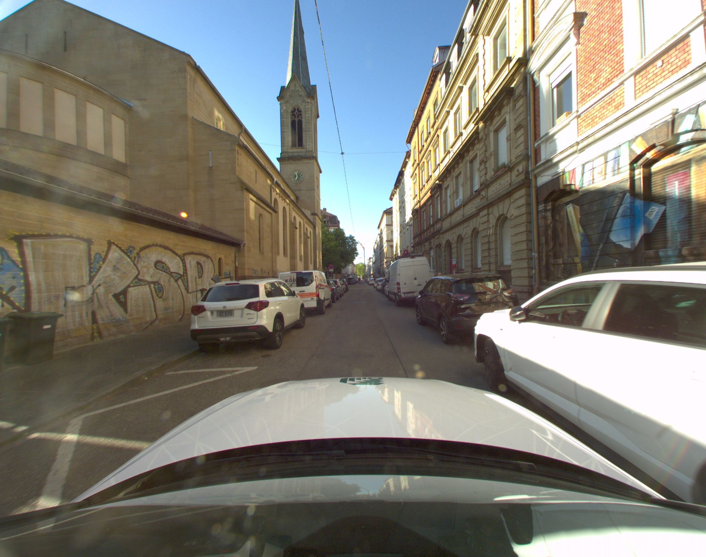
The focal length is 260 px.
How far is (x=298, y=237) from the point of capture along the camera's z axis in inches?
1123

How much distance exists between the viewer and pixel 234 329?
17.4 feet

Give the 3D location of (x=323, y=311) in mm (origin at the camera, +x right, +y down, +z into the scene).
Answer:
(-1492, 1479, 11544)

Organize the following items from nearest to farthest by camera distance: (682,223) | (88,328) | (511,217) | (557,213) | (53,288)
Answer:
(682,223)
(53,288)
(88,328)
(557,213)
(511,217)

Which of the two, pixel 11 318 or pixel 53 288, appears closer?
pixel 11 318

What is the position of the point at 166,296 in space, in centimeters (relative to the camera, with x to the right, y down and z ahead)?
(-640, 64, 883)

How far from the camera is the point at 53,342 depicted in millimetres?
5106

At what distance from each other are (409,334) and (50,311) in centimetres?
765

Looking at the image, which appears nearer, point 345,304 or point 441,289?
point 441,289

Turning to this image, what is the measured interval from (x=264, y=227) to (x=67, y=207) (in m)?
11.5

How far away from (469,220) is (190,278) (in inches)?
524

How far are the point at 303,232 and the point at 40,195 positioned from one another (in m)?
25.6

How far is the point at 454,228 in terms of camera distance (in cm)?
1638

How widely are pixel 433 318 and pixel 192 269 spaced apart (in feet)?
30.1

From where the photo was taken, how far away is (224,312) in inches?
202

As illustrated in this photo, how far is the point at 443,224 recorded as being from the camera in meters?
18.4

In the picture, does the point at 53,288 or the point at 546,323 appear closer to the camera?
the point at 546,323

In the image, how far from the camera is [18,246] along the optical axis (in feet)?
16.5

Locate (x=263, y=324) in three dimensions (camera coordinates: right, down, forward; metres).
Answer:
(-1.94, 0.97, 5.42)

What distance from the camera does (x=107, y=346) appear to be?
605 cm

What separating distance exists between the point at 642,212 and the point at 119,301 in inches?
504

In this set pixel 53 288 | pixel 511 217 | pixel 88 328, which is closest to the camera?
pixel 53 288

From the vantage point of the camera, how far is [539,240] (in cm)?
866
